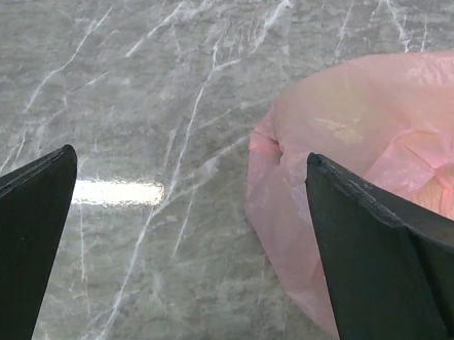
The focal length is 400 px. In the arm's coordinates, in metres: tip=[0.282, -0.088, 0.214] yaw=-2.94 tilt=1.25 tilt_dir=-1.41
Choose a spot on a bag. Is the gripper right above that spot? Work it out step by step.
Bag: at (392, 130)
Going straight down, the gripper lands at: (168, 220)
Offset right in the picture ≈ 0.137 m
Offset up in the picture ≈ 0.046 m
Picture right, in the arm's axes = (cos(yaw), sin(yaw)) = (cos(-2.94), sin(-2.94)) = (-0.980, -0.200)
Picture up, in the arm's axes = (-sin(yaw), cos(yaw)) = (0.200, -0.980)
Move = offset right × picture right + offset up × picture up = 0.137 × (-0.980, -0.200) + 0.046 × (0.200, -0.980) = (-0.125, -0.072) m
New position = tip + move = (0.282, -0.088) + (-0.125, -0.072) = (0.157, -0.160) m
Distance to move = √((-0.125)² + (-0.072)²) = 0.144 m
Lined up (within 0.02 m)? 0.144 ≥ 0.02, so no
